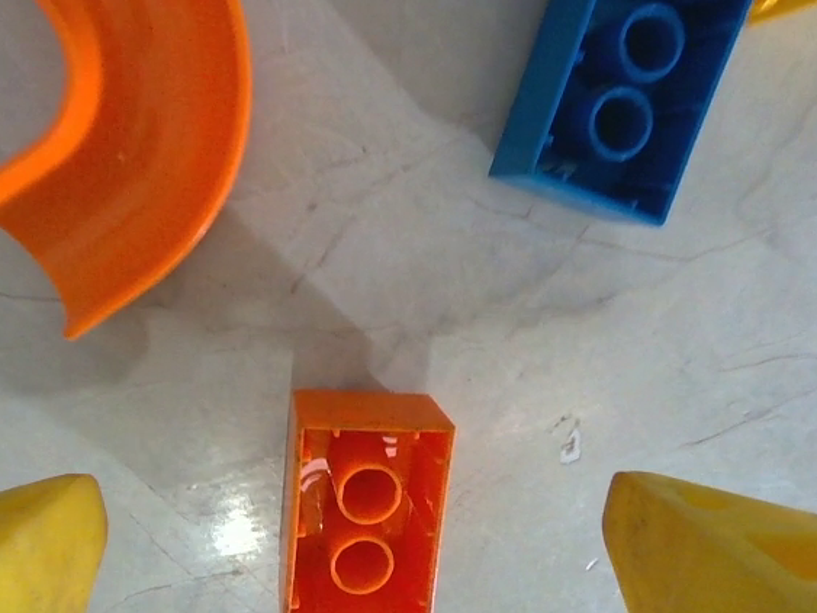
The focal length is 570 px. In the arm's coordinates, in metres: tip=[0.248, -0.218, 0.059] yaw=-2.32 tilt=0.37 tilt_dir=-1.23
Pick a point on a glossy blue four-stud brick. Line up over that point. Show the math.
Glossy blue four-stud brick: at (642, 25)
Where the gripper would land: (333, 451)
Gap right in the picture ~ 0.060 m
Gap up in the picture ~ 0.083 m
Picture right, in the arm's axes = (cos(yaw), sin(yaw)) = (cos(-2.32), sin(-2.32)) = (-0.681, -0.732)
Picture up, in the arm's axes = (-sin(yaw), cos(yaw)) = (0.732, -0.681)
Move = gap right * picture right + gap up * picture up = 0.060 * (-0.681, -0.732) + 0.083 * (0.732, -0.681) = (0.020, -0.100) m
New position = tip + move = (0.248, -0.218) + (0.020, -0.100) = (0.268, -0.318) m
Distance to move = sqrt(0.020**2 + (-0.100)**2) = 0.102 m
Lined up before moving (within 0.02 m)? 0.102 >= 0.02, so no
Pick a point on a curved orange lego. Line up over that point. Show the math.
Curved orange lego: at (111, 199)
Where the gripper would land: (333, 451)
Gap right in the picture ~ -0.041 m
Gap up in the picture ~ 0.050 m
Picture right, in the arm's axes = (cos(yaw), sin(yaw)) = (cos(-2.32), sin(-2.32)) = (-0.681, -0.732)
Picture up, in the arm's axes = (-sin(yaw), cos(yaw)) = (0.732, -0.681)
Move = gap right * picture right + gap up * picture up = -0.041 * (-0.681, -0.732) + 0.050 * (0.732, -0.681) = (0.065, -0.004) m
New position = tip + move = (0.248, -0.218) + (0.065, -0.004) = (0.313, -0.222) m
Distance to move = sqrt(0.065**2 + (-0.004)**2) = 0.065 m
Lined up before moving (within 0.02 m)? 0.065 >= 0.02, so no
